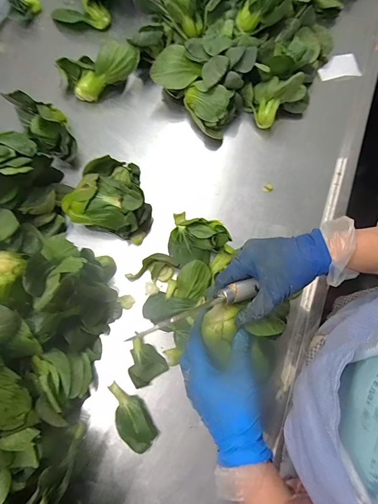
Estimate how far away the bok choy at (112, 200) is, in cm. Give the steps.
Edge pixels: (63, 197), (150, 229)
Actual size ≈ 14.8 cm
Size in pixels = sqrt((150 - 63)^2 + (229 - 197)^2) = 93 px
Focal length ≈ 310 px
Distance = focal length * actual size / size in pixels = 310 * 14.8 / 93 = 49.3 cm
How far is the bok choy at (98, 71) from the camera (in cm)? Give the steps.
Edge pixels: (66, 81), (140, 58)
Actual size ≈ 14.4 cm
Size in pixels = sqrt((140 - 66)^2 + (81 - 58)^2) = 77 px
Distance = focal length * actual size / size in pixels = 310 * 14.4 / 77 = 58.0 cm
